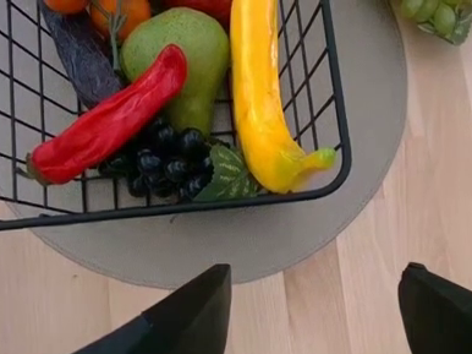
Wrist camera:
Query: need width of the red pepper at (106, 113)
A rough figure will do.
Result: The true width of the red pepper at (106, 113) is 3 cm.
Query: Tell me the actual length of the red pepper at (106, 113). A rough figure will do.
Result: At its longest, the red pepper at (106, 113) measures roughly 13 cm.
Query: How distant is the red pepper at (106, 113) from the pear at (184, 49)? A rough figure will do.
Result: A straight line from the pear at (184, 49) to the red pepper at (106, 113) would be 7 cm long.
